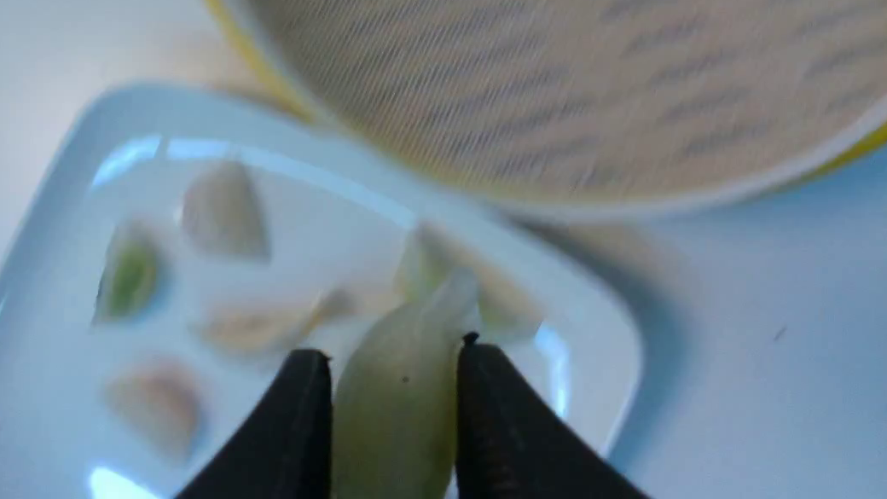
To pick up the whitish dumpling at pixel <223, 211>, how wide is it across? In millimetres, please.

33 mm.

